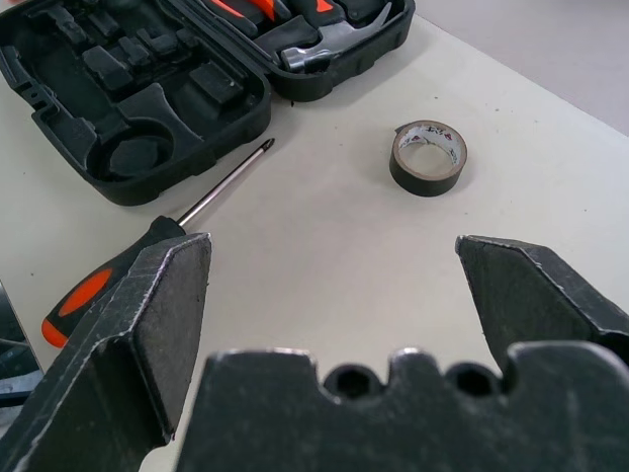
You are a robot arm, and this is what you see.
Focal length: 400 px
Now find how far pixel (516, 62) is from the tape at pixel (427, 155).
11.1 centimetres
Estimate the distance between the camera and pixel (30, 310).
23.1 centimetres
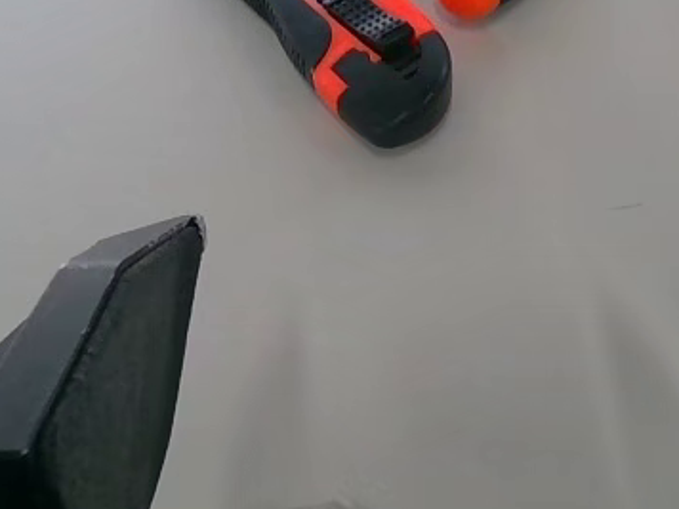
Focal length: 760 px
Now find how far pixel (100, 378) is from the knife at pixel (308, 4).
15.9 centimetres
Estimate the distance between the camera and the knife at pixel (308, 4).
20.7 centimetres
